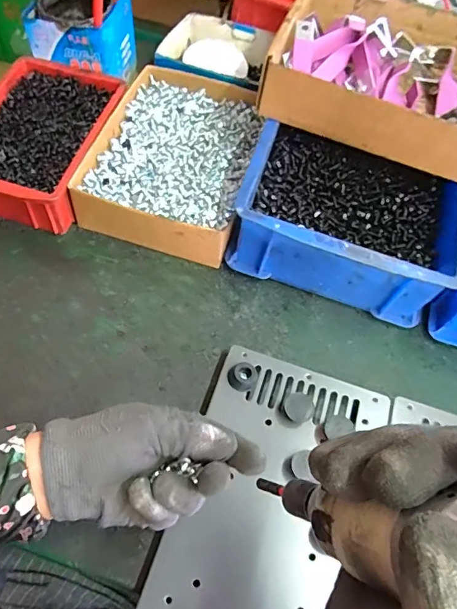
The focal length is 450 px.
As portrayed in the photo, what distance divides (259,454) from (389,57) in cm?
44.3

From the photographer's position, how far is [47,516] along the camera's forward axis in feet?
0.87

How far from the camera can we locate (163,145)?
51.2 centimetres

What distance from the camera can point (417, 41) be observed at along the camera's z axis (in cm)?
52.9

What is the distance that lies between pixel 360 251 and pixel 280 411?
0.491ft

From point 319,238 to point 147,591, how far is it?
1.002 ft

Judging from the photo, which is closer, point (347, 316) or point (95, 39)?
point (347, 316)

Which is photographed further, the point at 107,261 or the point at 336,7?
the point at 336,7

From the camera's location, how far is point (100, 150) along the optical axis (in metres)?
0.47

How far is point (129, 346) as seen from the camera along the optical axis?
1.325ft

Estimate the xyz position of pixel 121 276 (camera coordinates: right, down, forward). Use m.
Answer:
(-0.109, -0.027, 0.448)

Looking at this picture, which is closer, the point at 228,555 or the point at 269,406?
the point at 228,555

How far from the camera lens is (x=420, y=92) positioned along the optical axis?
19.34 inches

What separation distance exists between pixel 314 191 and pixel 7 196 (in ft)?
1.00

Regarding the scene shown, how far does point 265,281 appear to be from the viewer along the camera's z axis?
18.25 inches

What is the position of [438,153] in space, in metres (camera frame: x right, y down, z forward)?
(0.189, -0.134, 0.437)

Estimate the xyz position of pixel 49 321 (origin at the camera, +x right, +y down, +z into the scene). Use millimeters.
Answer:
(-171, 17, 415)

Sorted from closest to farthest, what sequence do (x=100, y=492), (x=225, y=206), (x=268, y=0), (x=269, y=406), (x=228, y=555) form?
(x=100, y=492) < (x=228, y=555) < (x=269, y=406) < (x=225, y=206) < (x=268, y=0)

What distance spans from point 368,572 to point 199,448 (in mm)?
136

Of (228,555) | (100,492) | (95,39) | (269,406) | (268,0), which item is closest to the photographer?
(100,492)

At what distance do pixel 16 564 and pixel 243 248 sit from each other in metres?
0.39

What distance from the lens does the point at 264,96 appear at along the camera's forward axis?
1.472ft

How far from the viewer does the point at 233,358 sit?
1.304 ft
